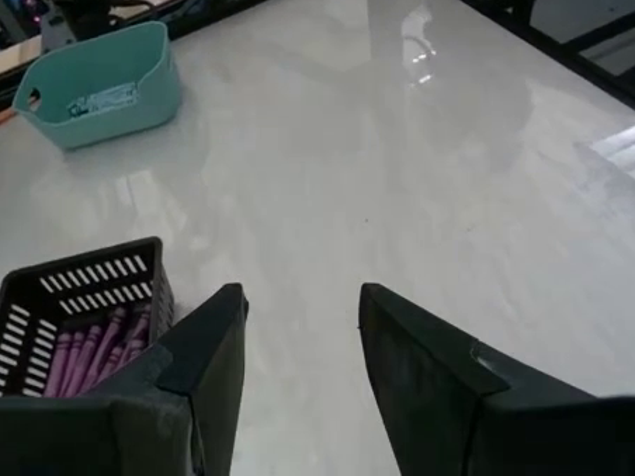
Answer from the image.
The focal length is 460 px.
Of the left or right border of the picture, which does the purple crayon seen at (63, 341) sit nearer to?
left
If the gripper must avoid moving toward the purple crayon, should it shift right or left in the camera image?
right
